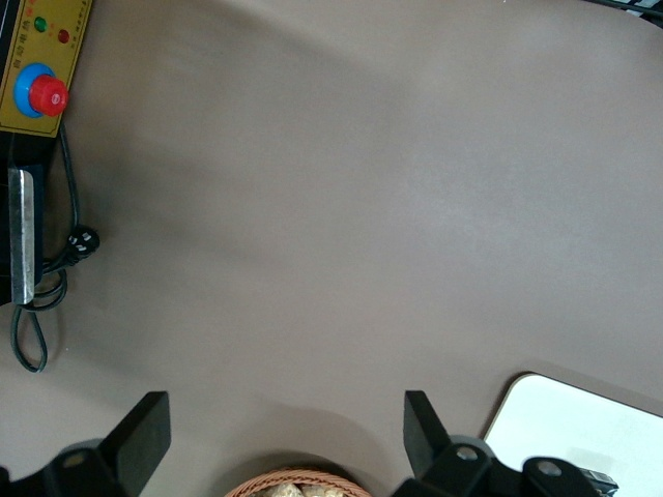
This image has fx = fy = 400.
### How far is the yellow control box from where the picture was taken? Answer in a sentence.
The yellow control box lies at roughly 430 millimetres from the camera.

